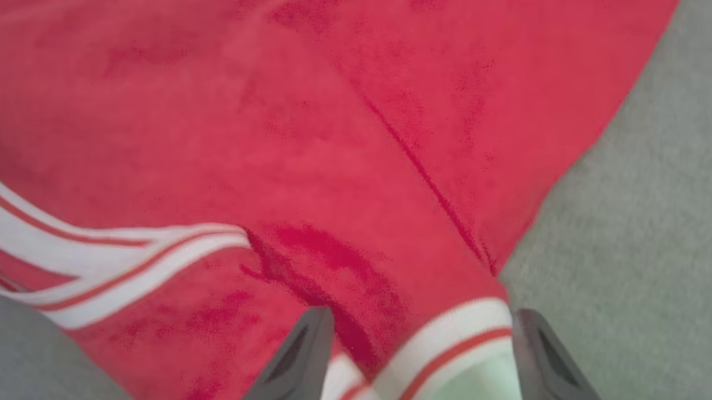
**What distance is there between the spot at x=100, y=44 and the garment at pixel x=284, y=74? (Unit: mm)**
97 millimeters.

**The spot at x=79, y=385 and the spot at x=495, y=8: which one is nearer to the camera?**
The spot at x=79, y=385.

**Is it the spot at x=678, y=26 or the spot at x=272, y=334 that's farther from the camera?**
The spot at x=678, y=26.

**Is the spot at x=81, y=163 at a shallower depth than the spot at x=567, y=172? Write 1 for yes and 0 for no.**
0

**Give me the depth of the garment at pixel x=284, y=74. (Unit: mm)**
226 millimeters.

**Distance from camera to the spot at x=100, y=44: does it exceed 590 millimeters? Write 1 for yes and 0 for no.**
0

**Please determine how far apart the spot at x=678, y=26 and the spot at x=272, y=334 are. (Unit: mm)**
230 millimeters.

